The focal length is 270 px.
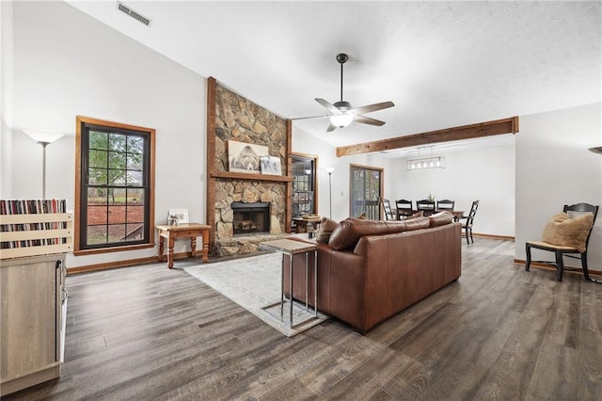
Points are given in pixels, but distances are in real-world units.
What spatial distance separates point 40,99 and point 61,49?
2.57 feet

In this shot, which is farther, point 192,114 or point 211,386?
point 192,114

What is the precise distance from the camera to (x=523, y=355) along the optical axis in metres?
1.93

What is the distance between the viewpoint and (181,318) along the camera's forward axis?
8.13 feet

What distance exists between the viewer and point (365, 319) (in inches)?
85.5

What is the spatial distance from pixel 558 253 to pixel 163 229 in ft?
19.3

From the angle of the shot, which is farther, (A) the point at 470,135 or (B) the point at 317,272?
(A) the point at 470,135

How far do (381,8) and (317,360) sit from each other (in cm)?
332

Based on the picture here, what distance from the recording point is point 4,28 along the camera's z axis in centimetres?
307

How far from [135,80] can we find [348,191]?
5822 mm

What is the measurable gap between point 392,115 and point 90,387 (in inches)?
212

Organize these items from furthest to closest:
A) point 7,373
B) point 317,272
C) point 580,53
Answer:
point 580,53 → point 317,272 → point 7,373

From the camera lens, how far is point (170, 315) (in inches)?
99.9

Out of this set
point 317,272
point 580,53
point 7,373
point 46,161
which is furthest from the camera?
point 46,161

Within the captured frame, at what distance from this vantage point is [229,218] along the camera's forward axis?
5434 mm

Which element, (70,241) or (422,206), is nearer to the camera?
(70,241)

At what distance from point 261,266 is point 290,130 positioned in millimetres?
3500

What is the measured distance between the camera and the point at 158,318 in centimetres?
247

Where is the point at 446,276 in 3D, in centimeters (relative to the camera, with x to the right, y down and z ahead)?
(181, 94, 332)

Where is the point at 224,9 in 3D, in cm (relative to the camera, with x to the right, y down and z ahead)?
(-97, -240, 336)

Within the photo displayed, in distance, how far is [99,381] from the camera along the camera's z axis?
5.35 ft

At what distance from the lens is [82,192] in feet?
12.9

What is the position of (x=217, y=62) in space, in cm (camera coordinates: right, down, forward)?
(-142, -235, 455)
